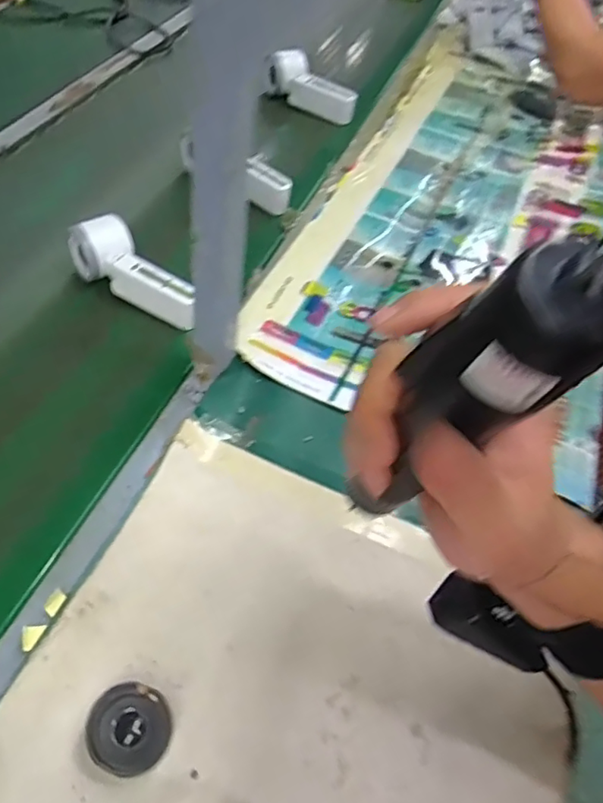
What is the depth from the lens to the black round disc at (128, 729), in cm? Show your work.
Edges: (130, 681), (130, 777)
Physical span across the view ≈ 5.8 cm
Span in pixels = 777 − 681 = 96 px
Focal length ≈ 570 px
Depth = focal length × physical span / span in pixels = 570 × 5.8 / 96 = 34.4 cm
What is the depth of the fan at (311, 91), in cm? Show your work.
Edges: (266, 62), (355, 107)
Physical span across the view ≈ 15.4 cm
Span in pixels = √((355 − 266)² + (107 − 62)²) = 100 px
Depth = focal length × physical span / span in pixels = 570 × 15.4 / 100 = 87.8 cm
